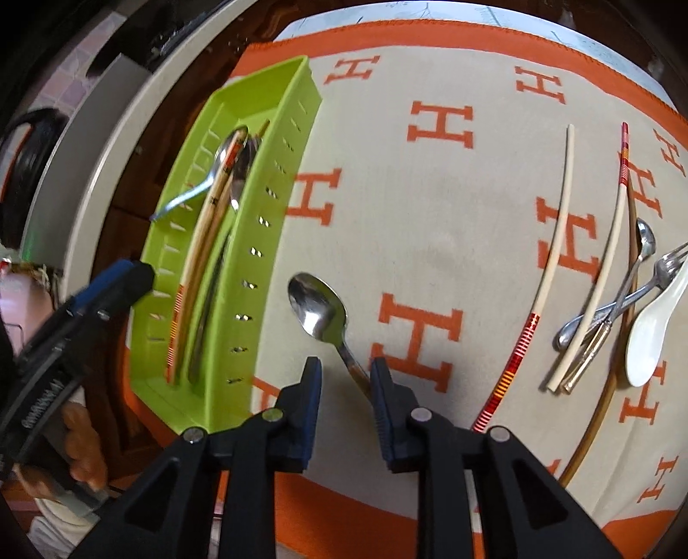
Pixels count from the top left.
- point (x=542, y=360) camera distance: 11 centimetres
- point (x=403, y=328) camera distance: 14 centimetres
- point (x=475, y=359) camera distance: 12 centimetres
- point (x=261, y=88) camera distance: 18 centimetres
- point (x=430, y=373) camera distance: 13 centimetres
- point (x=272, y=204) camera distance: 16 centimetres
